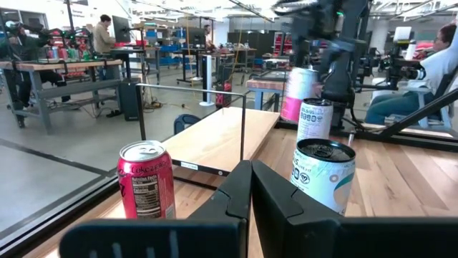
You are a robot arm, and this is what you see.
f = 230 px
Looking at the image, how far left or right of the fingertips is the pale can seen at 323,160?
7.3 centimetres right.
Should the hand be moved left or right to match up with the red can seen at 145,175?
Left.
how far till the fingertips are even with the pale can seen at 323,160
About 8.9 centimetres.
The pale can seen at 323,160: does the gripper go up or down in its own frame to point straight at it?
Down.
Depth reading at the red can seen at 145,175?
About 26.4 centimetres.
